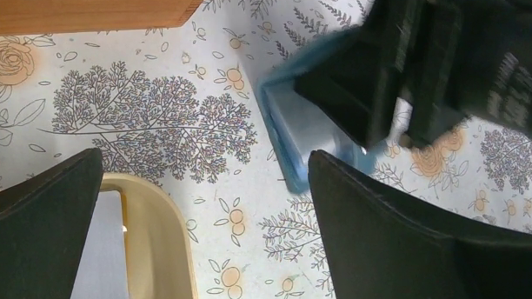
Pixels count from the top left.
how far is the hand from the white credit card at the finger tips

10.4cm

how much do we shift the wrist sideways to center the fingers on the yellow tray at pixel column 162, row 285

left 2.5cm

